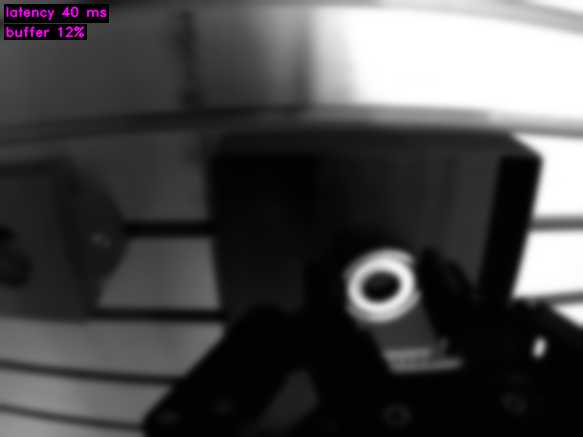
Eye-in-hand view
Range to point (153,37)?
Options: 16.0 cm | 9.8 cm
16.0 cm
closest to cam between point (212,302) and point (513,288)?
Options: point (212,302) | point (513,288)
point (513,288)
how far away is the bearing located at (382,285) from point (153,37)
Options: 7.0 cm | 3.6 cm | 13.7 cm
13.7 cm
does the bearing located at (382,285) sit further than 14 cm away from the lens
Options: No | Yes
Yes
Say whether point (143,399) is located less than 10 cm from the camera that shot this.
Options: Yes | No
No
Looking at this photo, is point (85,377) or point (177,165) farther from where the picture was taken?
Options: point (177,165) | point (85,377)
point (85,377)
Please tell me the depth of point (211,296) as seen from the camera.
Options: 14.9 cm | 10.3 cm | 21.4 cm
21.4 cm
